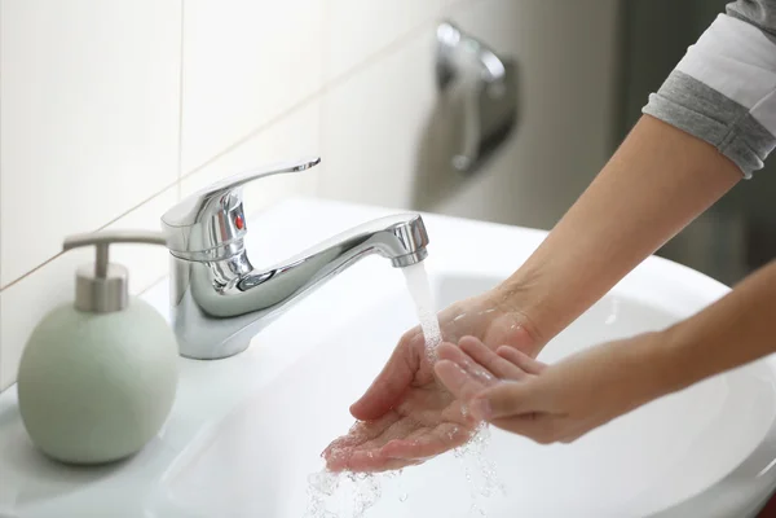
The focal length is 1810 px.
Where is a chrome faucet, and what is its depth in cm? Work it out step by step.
Location: (245, 288)
Edges: (170, 288), (423, 225)
Apparent span = √((423 - 170)² + (288 - 225)²) = 261 px
Real span ≈ 16.7 cm
Depth = focal length · real span / apparent span = 1810 · 16.7 / 261 = 115.8 cm
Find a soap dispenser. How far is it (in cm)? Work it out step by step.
Location: (98, 364)
Edges: (80, 462), (122, 232)
Apparent span = √((122 - 80)² + (462 - 232)²) = 234 px
Real span ≈ 13.5 cm
Depth = focal length · real span / apparent span = 1810 · 13.5 / 234 = 104.4 cm
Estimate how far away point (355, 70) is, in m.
1.576
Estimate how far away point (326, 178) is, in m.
1.573
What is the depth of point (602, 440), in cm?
130.7
